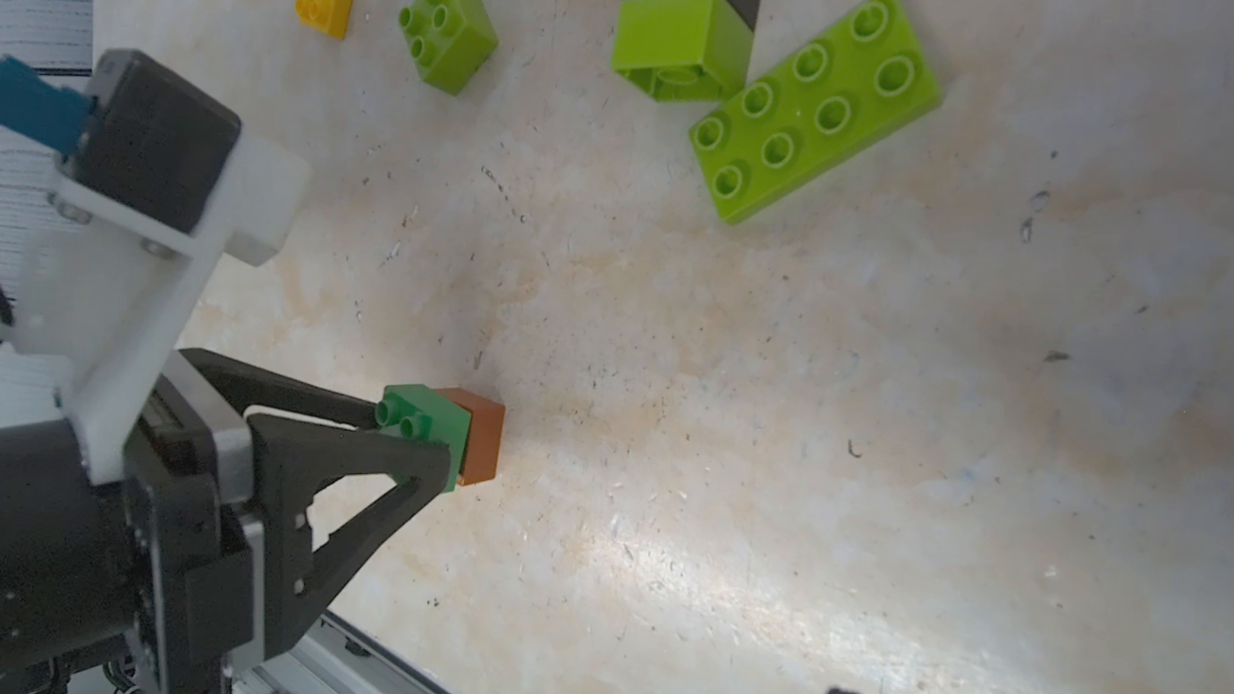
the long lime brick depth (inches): 6.7
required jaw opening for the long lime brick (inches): 1.3
